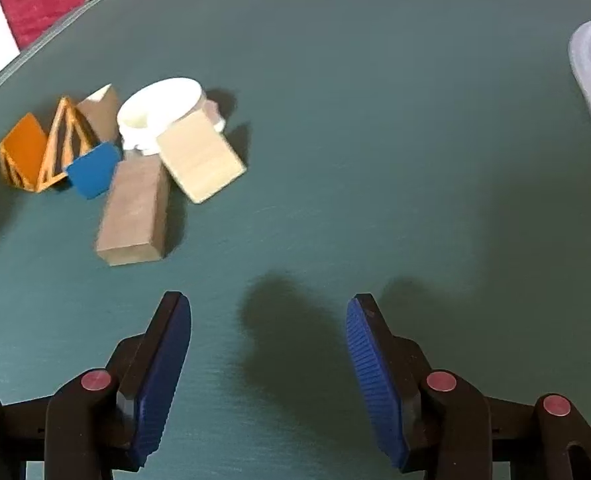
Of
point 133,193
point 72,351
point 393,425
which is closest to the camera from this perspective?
point 393,425

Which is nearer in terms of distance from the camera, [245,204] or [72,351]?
[72,351]

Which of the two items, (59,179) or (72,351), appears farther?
(59,179)

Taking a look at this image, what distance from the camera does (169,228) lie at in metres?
0.18

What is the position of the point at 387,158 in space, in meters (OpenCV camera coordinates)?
(0.044, -0.038, 0.188)

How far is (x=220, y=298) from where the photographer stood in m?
0.16

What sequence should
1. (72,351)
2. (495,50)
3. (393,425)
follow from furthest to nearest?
(495,50) → (72,351) → (393,425)

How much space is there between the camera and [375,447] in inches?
4.51

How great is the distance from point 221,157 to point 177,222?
1.50 inches

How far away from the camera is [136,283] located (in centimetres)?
16.6

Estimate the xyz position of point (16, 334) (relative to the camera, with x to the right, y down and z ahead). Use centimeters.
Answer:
(-12.8, 4.8, 15.6)

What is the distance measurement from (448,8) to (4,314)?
0.37 meters

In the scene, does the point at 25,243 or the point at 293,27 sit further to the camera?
the point at 293,27

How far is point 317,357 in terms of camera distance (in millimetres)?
136

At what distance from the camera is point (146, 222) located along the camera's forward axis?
0.549 ft

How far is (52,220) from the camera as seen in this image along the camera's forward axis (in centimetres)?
19.8

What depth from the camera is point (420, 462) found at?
0.07 meters

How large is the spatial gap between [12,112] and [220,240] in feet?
0.93

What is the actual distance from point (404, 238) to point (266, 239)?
0.06m

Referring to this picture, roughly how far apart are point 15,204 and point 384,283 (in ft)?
0.72

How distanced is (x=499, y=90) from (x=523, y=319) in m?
0.14

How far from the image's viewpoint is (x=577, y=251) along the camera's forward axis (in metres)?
0.14

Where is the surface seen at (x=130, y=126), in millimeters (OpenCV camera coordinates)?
(-88, -60, 201)
